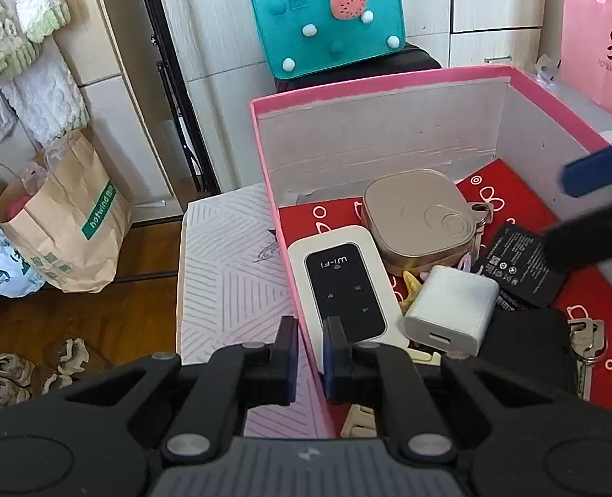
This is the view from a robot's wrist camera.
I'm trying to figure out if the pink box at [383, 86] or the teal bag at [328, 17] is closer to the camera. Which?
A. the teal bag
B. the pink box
B.
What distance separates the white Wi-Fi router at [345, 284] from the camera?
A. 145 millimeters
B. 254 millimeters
B.
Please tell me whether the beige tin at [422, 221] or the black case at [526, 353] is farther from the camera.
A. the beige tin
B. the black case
A.
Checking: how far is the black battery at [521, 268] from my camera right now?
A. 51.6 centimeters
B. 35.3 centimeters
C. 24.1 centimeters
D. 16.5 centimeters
C.
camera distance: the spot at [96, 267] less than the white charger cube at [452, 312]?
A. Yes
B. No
B.
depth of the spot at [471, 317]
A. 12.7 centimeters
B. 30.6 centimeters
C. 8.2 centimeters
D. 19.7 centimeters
D.
